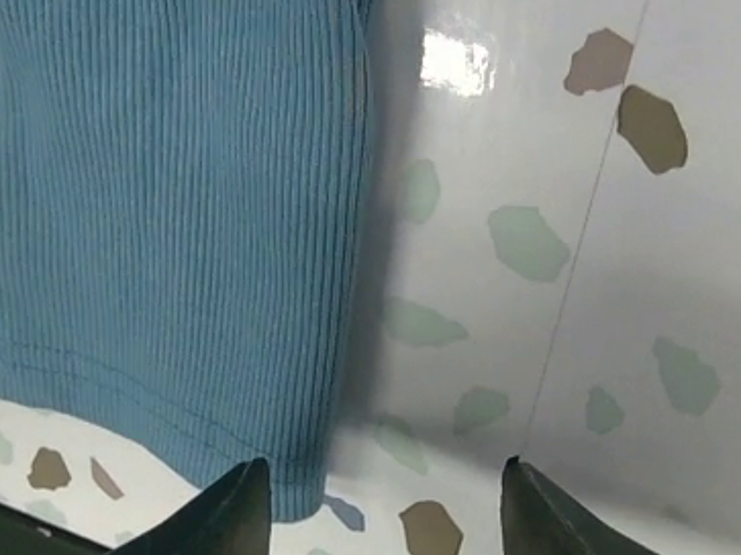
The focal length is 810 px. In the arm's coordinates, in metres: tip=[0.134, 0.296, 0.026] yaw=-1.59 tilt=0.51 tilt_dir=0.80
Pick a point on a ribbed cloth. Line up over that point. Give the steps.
Ribbed cloth: pixel (78, 103)
Going straight down, the gripper lands at: (420, 430)
Gap right in the picture ≈ -0.063 m
Gap up in the picture ≈ 0.063 m
Picture right, in the arm's axes = (cos(yaw), sin(yaw)) = (cos(-1.59), sin(-1.59)) = (-0.019, -1.000)
Picture up, in the arm's axes = (-sin(yaw), cos(yaw)) = (1.000, -0.019)
Move = gap right · picture right + gap up · picture up = -0.063 · (-0.019, -1.000) + 0.063 · (1.000, -0.019) = (0.064, 0.062) m
New position = tip + move = (0.134, 0.296) + (0.064, 0.062) = (0.198, 0.358) m
Length of the move = √(0.064² + 0.062²) = 0.089 m
Lined up before the move (within 0.02 m)? 0.089 ≥ 0.02, so no
